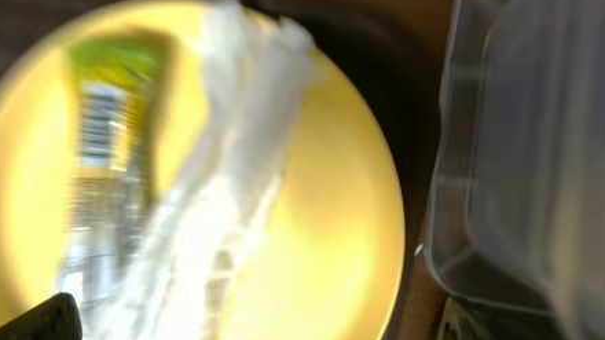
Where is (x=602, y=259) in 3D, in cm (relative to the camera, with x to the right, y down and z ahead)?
(5.9, 1.8, 9.5)

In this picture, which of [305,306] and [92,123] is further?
[305,306]

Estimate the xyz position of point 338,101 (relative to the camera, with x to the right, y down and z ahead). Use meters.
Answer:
(0.014, -0.027, 0.179)

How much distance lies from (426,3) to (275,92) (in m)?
0.083

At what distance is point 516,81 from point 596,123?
100 mm

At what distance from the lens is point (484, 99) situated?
192 mm

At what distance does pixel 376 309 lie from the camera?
0.575ft

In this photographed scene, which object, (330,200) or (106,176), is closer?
(106,176)

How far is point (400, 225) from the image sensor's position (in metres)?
0.174

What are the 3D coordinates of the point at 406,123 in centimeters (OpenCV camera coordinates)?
(4.3, -2.0, 19.3)

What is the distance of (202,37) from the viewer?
0.182 m

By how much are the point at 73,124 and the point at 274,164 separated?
0.308ft

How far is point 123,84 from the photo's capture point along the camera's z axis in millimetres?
169

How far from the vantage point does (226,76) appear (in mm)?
169

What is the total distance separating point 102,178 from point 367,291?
11.3cm

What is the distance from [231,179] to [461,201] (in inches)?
3.70

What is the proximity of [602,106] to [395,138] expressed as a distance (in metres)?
0.097

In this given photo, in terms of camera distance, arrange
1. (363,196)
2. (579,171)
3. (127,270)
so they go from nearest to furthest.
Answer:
(579,171)
(127,270)
(363,196)

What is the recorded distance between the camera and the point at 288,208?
0.635ft

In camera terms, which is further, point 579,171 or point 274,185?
point 274,185

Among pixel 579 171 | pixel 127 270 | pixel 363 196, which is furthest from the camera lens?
pixel 363 196

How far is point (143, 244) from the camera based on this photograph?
162mm

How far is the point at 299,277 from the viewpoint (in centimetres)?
19.1
